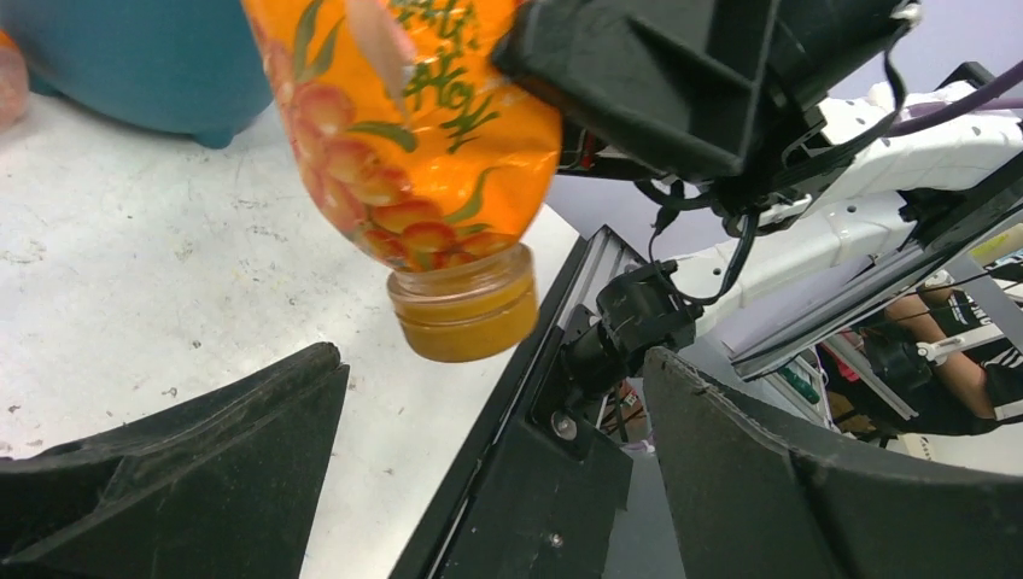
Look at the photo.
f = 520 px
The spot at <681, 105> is 314 mm above the table.
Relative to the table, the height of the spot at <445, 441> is 0 mm.
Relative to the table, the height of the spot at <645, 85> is 315 mm.
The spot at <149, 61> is 82 mm above the table.
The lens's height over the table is 342 mm.
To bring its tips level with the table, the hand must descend 240 mm.
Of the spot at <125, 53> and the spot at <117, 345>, the spot at <117, 345> is lower.
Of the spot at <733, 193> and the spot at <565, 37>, the spot at <565, 37> is higher.
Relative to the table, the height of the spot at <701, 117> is 315 mm.
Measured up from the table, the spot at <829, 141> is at 319 mm.
